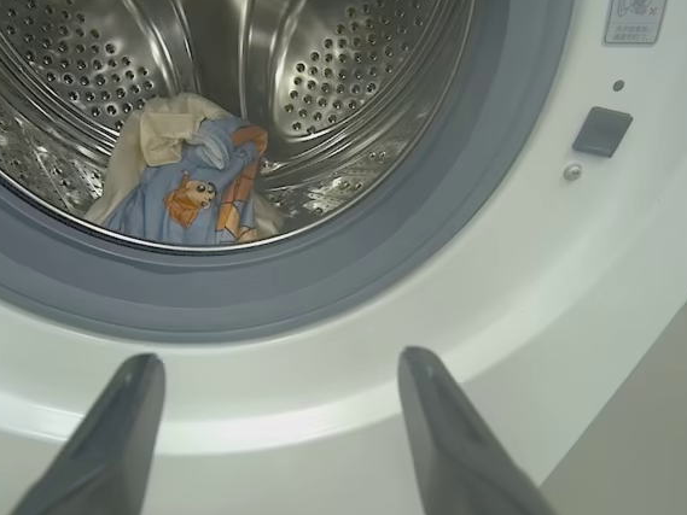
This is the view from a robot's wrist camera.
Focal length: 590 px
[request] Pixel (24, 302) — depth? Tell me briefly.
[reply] About 30.0 cm from the camera.
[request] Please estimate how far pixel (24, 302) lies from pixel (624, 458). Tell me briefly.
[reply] That's roughly 72.1 cm.
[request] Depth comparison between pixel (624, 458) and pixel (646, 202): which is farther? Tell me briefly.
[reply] My answer is pixel (624, 458).
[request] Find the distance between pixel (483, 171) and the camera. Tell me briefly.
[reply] Roughly 28.8 cm from the viewpoint.
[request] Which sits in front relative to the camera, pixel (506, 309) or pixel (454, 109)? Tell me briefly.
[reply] Pixel (454, 109) is nearer.
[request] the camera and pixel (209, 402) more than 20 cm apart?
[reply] yes
